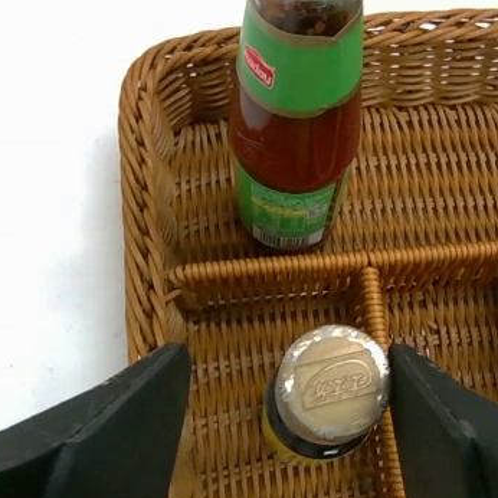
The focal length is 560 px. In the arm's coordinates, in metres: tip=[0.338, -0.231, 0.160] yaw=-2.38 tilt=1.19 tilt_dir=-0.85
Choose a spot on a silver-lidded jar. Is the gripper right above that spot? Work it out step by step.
Silver-lidded jar: at (328, 393)
Spot straight below the gripper: (285, 356)
Error right in the image ≈ 0.009 m
Error up in the image ≈ -0.010 m
Image right, in the arm's axes = (cos(yaw), sin(yaw)) = (cos(-2.38), sin(-2.38)) = (-0.724, -0.690)
Image up, in the arm's axes = (-sin(yaw), cos(yaw)) = (0.690, -0.724)
Move = error right · image right + error up · image up = 0.009 · (-0.724, -0.690) + (-0.010) · (0.690, -0.724) = (-0.013, 0.001) m
Target = tip + move = (0.338, -0.231) + (-0.013, 0.001) = (0.325, -0.230) m
Distance to move = √((-0.013)² + 0.001²) = 0.013 m
Lined up (within 0.02 m)? 0.013 < 0.02, so yes
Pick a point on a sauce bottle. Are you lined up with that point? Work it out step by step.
Sauce bottle: at (295, 102)
Spot straight below the gripper: (285, 356)
Error right in the image ≈ 0.002 m
Error up in the image ≈ 0.082 m
Image right, in the arm's axes = (cos(yaw), sin(yaw)) = (cos(-2.38), sin(-2.38)) = (-0.724, -0.690)
Image up, in the arm's axes = (-sin(yaw), cos(yaw)) = (0.690, -0.724)
Move = error right · image right + error up · image up = 0.002 · (-0.724, -0.690) + 0.082 · (0.690, -0.724) = (0.055, -0.061) m
Target = tip + move = (0.338, -0.231) + (0.055, -0.061) = (0.393, -0.292) m
Distance to move = √(0.055² + (-0.061)²) = 0.082 m
Lined up (within 0.02 m)? 0.082 ≥ 0.02, so no
